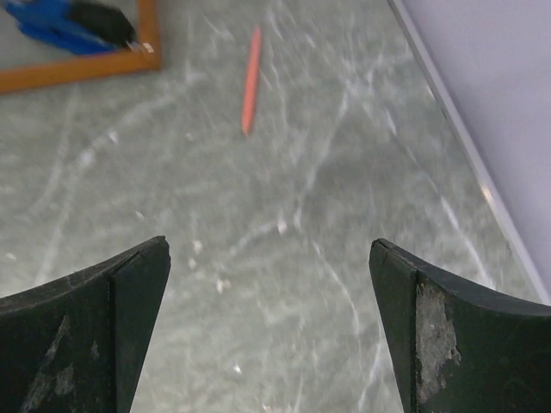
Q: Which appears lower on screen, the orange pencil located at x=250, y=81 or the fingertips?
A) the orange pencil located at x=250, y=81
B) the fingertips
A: B
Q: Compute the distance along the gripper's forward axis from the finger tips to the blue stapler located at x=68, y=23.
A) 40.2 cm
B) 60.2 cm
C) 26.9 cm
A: C
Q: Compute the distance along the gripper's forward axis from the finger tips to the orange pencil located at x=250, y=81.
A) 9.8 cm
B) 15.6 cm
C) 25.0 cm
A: C
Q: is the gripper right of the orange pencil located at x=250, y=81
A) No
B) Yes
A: B
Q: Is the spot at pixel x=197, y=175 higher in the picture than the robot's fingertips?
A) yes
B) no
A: A
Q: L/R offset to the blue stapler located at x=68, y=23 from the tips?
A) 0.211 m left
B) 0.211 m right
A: A
